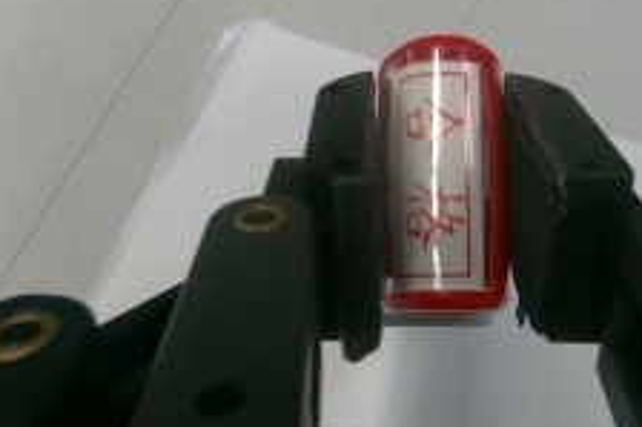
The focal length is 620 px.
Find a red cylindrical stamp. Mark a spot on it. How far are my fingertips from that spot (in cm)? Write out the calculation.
Where the fingertips would meet: at (423, 159), depth ≈ 10.8 cm
Red cylindrical stamp: at (439, 187), depth ≈ 10.3 cm
Ahead = object depth − fingertip depth = 10.3 − 10.8 = -0.5 cm
Right of the fingertips ≈ 0.3 cm
Down from the fingertips ≈ 0.5 cm
Distance = √(ahead² + right² + down²) = √((-0.5)² + 0.3² + 0.5²) = 0.8 cm
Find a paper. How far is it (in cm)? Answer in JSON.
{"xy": [588, 402], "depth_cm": 16.5}
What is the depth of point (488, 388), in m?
0.17
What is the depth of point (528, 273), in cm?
9.5
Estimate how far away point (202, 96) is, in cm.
19.2
